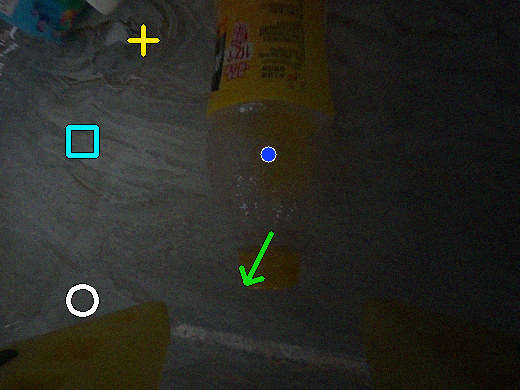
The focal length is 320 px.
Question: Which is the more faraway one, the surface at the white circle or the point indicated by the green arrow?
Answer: the surface at the white circle

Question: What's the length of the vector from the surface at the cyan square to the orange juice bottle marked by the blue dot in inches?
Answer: approximately 7 inches

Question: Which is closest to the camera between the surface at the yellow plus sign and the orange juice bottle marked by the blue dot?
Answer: the orange juice bottle marked by the blue dot

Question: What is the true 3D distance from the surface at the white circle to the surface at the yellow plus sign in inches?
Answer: approximately 8 inches

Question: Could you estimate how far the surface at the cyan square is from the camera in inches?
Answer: approximately 9 inches

